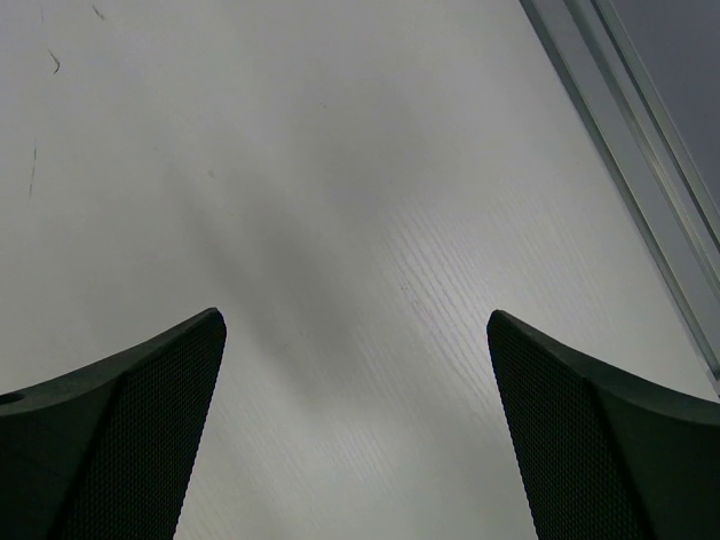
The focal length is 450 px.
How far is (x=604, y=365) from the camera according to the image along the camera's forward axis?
9.9 centimetres

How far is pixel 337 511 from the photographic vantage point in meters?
0.293

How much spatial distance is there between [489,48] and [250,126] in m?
0.170

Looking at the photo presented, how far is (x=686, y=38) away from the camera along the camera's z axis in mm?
303

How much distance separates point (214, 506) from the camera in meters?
0.287

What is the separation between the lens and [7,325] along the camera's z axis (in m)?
0.279

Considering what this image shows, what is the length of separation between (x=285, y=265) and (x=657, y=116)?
28.2 cm

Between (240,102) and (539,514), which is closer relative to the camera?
(539,514)

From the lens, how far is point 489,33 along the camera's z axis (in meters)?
0.302

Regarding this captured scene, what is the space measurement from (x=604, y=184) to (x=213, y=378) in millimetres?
288

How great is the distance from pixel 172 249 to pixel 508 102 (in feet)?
0.800

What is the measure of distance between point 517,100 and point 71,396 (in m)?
0.308

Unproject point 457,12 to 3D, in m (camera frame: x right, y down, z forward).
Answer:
(0.066, -0.175, 0.300)

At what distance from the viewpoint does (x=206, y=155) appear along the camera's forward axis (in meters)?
0.288

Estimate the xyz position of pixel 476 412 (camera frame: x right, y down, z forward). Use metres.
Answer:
(0.078, 0.096, 0.300)

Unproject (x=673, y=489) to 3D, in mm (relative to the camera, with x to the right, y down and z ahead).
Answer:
(44, 31, 63)

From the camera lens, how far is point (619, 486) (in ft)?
0.247

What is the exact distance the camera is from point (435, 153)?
11.76 inches

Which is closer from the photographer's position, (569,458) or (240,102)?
(569,458)

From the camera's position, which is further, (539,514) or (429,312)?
(429,312)

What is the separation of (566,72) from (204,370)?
307 millimetres
